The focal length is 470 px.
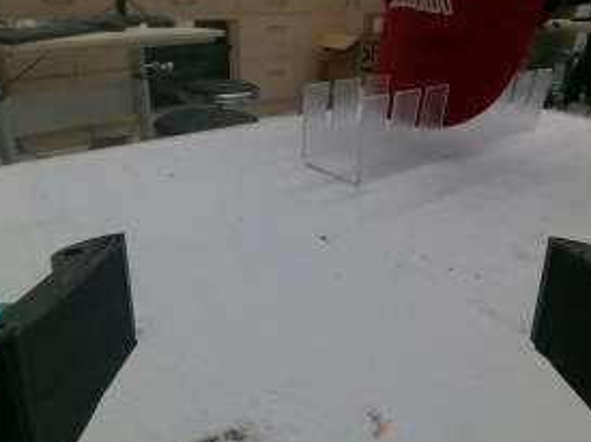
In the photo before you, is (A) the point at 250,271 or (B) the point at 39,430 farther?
(A) the point at 250,271

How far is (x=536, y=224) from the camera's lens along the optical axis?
1.022 ft

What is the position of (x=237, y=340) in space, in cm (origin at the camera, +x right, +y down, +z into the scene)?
(-2.5, 5.1, 19.9)

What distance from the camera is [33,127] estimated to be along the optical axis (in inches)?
68.52

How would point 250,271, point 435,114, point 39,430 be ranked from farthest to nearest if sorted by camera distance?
point 435,114
point 250,271
point 39,430

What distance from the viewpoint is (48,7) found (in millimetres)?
2125

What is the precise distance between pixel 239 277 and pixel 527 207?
0.22 m

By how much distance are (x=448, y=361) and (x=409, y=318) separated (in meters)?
0.03

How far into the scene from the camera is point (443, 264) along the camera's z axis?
0.26 meters

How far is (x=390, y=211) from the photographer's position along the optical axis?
323 mm

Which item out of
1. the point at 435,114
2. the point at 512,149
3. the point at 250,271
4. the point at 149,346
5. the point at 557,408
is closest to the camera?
the point at 557,408

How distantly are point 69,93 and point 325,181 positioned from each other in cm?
176.5

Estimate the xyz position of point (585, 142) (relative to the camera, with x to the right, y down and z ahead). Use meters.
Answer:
(0.306, -0.083, 0.498)

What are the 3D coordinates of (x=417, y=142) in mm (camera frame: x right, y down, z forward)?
(102, -66, 395)

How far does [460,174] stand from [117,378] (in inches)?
12.51

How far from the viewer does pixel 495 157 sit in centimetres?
43.8

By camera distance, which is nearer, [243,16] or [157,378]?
[157,378]

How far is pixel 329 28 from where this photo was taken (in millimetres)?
3093

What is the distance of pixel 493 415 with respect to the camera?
167 millimetres

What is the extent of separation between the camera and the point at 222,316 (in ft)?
0.70

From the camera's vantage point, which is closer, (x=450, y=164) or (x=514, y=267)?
(x=514, y=267)

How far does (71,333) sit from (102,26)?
5.865 ft
